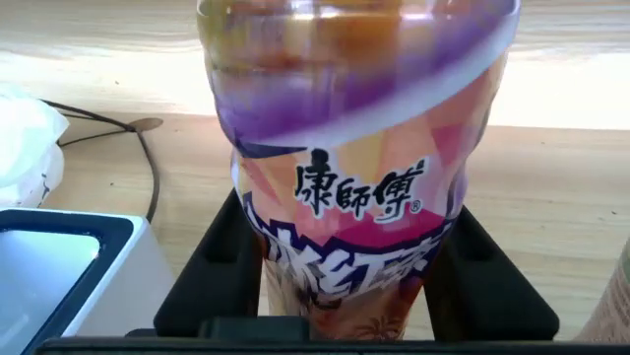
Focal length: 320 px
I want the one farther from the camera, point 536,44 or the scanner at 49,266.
point 536,44
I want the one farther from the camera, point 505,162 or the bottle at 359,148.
point 505,162
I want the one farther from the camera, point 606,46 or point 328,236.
point 606,46
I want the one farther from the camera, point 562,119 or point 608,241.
point 562,119
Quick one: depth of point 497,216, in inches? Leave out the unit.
10
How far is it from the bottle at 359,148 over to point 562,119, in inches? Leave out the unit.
16
